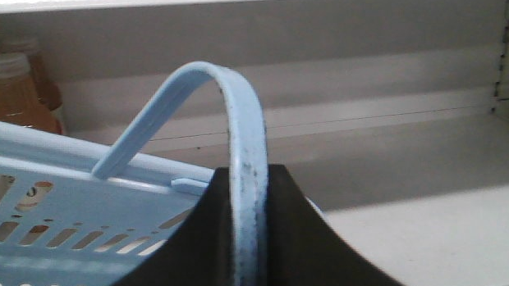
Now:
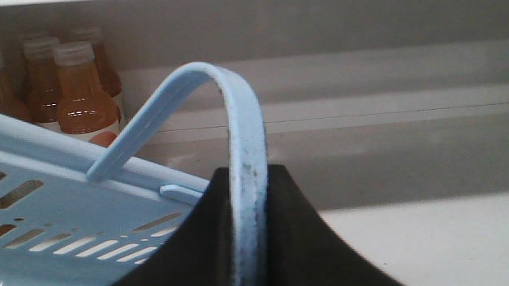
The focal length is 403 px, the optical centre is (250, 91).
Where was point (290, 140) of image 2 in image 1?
hidden
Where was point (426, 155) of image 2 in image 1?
[368, 161]
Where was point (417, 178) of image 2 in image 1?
[361, 184]
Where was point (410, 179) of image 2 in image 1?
[354, 185]
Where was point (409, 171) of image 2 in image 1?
[353, 177]
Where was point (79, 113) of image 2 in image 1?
hidden
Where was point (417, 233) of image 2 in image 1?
[361, 238]
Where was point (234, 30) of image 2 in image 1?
[181, 41]
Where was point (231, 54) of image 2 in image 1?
[178, 65]
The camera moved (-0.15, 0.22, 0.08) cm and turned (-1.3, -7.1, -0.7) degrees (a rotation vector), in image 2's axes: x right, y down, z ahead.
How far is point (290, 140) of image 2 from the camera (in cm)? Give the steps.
In image 1: hidden, so can't triangulate
Depth ~ 60.5 cm
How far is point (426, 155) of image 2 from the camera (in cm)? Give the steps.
In image 1: (368, 161)
Lens distortion: small
Without the rotation = (368, 161) rotated by (1.3, 7.1, 0.7) degrees = (423, 156)
Disparity in x = 423 - 426 = -3 px, too small to triangulate
Depth ~ 55.8 cm
